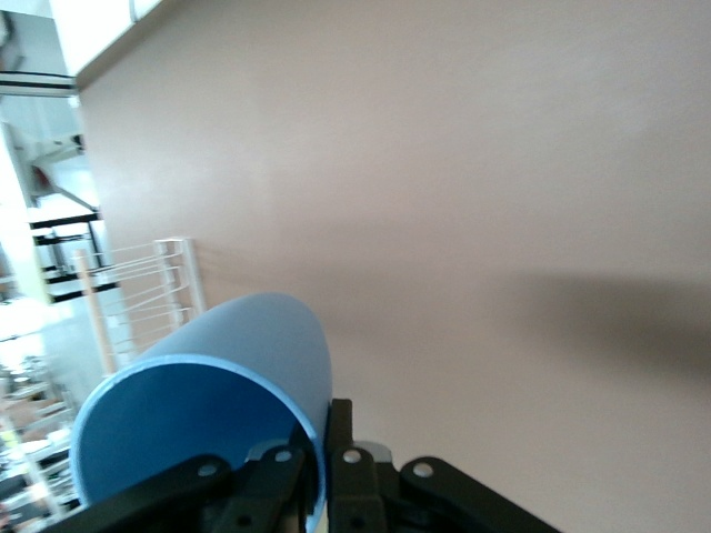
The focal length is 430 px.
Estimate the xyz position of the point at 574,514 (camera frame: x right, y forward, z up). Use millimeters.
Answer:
(204, 401, -233)

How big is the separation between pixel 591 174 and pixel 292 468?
0.316 m

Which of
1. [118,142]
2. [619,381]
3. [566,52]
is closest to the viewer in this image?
[566,52]

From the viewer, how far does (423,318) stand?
1.546ft

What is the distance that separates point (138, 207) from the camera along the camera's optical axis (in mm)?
951

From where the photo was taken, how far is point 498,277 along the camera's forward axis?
400 millimetres

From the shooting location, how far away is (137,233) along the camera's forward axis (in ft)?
3.259

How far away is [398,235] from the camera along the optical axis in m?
0.470

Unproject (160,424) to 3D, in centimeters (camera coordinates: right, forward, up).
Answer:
(-7.7, 16.7, -6.1)

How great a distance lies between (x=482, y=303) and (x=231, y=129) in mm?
451

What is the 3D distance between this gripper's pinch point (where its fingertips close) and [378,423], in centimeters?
42.5

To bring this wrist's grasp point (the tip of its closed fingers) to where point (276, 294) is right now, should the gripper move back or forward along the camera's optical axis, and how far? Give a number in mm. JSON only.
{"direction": "forward", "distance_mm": 36}

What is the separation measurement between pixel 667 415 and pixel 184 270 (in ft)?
2.606

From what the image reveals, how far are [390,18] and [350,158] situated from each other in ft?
0.479

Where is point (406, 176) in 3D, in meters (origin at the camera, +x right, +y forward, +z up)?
(0.049, 0.445, 0.095)

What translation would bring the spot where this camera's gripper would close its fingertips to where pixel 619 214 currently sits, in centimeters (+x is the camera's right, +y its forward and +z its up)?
(20.7, 15.7, 10.0)

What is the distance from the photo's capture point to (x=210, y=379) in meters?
0.199

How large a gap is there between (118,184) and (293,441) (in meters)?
1.059

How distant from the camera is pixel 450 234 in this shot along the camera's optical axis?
0.425 m

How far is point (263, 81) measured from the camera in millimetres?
564

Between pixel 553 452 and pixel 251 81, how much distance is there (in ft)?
1.868

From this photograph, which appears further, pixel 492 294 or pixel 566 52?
pixel 492 294

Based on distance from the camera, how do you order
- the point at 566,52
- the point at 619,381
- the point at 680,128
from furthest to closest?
the point at 619,381 > the point at 566,52 > the point at 680,128

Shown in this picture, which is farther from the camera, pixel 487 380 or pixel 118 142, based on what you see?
pixel 118 142

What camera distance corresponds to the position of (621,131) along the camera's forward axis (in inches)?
12.12

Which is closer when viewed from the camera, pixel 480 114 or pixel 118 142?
pixel 480 114

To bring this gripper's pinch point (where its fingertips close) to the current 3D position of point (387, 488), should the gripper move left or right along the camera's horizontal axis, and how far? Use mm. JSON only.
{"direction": "right", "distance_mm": 18}
